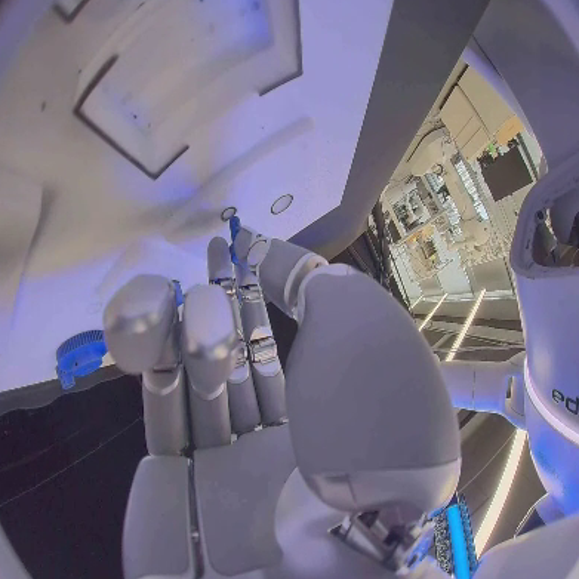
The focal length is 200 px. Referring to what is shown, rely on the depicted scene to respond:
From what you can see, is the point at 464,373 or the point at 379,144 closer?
the point at 379,144

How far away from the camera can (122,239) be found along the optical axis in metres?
0.093

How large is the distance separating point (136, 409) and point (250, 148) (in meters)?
0.945

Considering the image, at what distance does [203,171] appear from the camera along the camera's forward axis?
0.096 m

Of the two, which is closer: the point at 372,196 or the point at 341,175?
the point at 341,175

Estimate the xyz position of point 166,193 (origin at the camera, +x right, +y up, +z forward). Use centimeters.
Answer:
(-6.6, 4.2, 9.3)

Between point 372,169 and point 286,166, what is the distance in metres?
0.153

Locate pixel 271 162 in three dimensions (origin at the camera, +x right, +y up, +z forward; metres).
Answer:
(-0.012, 0.066, 0.121)

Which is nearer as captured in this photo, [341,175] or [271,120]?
[271,120]

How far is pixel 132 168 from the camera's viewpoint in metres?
0.068

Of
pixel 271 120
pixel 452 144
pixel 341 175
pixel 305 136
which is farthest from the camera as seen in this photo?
pixel 452 144

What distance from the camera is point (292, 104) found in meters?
0.093

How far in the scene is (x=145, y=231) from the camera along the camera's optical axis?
0.337 ft

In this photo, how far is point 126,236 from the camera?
3.68 inches

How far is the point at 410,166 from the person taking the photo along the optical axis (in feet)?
7.663

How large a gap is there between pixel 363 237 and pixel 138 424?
109.9cm

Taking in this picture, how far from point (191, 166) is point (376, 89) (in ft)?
0.421

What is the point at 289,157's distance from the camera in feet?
0.422

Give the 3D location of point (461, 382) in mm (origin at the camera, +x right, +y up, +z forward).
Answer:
(390, -164, 336)

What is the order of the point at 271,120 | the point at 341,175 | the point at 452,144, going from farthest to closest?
1. the point at 452,144
2. the point at 341,175
3. the point at 271,120

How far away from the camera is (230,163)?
102 mm

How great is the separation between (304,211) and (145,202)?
0.165 meters
